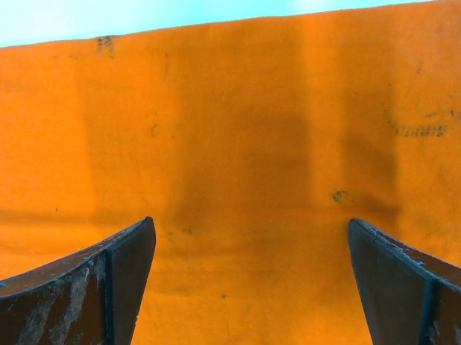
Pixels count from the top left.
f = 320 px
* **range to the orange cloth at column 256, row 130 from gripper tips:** 1.8in.
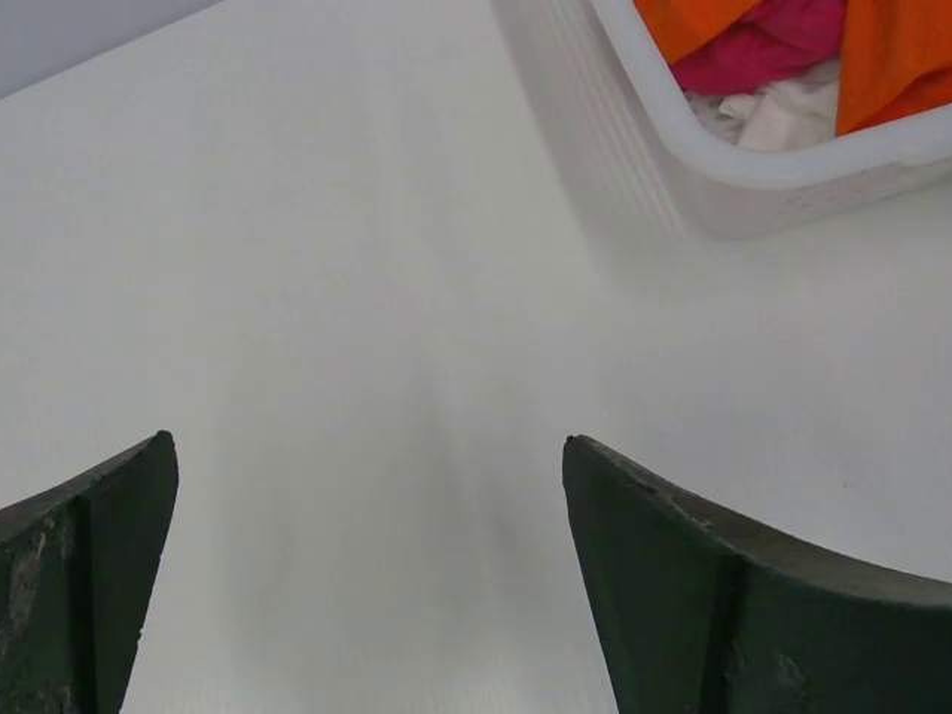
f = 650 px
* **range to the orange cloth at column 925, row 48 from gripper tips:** 11.4in.
